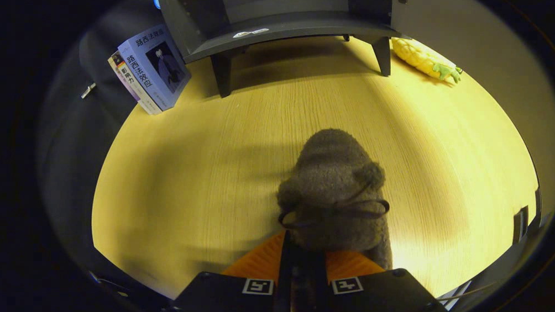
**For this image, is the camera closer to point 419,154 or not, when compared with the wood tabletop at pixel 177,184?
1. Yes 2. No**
1.

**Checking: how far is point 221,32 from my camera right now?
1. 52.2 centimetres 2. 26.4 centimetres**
2.

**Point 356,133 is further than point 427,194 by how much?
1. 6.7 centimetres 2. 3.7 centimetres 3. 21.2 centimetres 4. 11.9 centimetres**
1.

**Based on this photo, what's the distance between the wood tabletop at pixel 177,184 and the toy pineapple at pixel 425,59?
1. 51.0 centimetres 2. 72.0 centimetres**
1.

